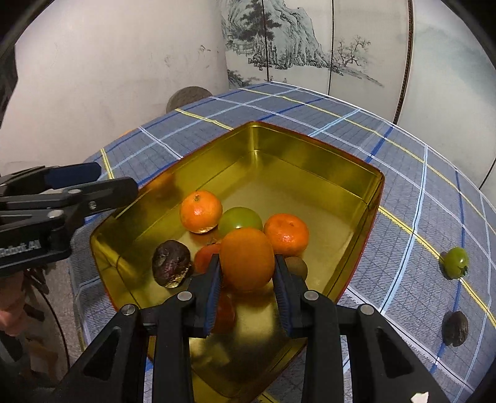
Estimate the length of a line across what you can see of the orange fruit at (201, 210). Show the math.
Actual size ≈ 3.9 cm
Edge pixels: (185, 227), (215, 197)
Size in the image = √((215 − 185)² + (227 − 197)²) = 42 px
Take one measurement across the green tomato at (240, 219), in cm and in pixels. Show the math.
Actual size ≈ 3.4 cm
Edge pixels: (218, 224), (259, 216)
Size in the image = √((259 − 218)² + (224 − 216)²) = 42 px
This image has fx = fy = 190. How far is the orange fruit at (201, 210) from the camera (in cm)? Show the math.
Distance = focal length × actual size / size in the image = 190 × 3.9 / 42 = 17.6 cm
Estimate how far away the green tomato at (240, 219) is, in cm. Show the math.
Distance = focal length × actual size / size in the image = 190 × 3.4 / 42 = 15.4 cm
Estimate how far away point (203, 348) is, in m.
0.114
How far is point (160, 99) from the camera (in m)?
1.258
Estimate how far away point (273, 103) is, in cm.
40.1
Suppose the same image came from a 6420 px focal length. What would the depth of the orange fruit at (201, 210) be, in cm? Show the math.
Distance = focal length × actual size / size in the image = 6420 × 3.9 / 42 = 596.1 cm
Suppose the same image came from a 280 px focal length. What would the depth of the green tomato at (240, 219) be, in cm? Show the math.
Distance = focal length × actual size / size in the image = 280 × 3.4 / 42 = 22.7 cm
